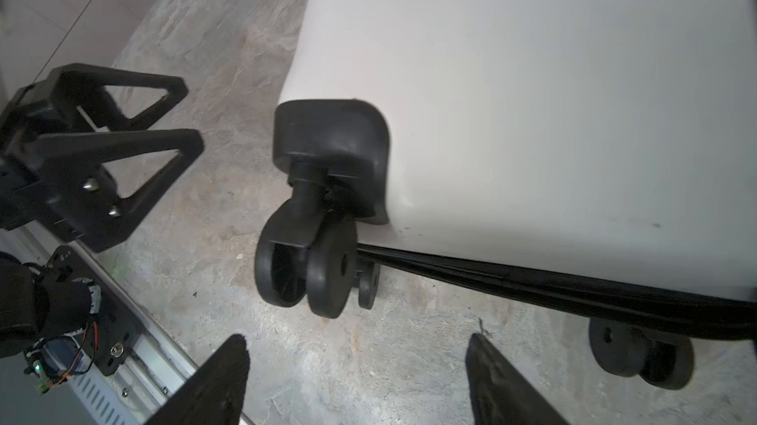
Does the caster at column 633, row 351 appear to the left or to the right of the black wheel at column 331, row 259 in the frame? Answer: Right.
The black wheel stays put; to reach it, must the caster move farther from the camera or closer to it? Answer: Closer.
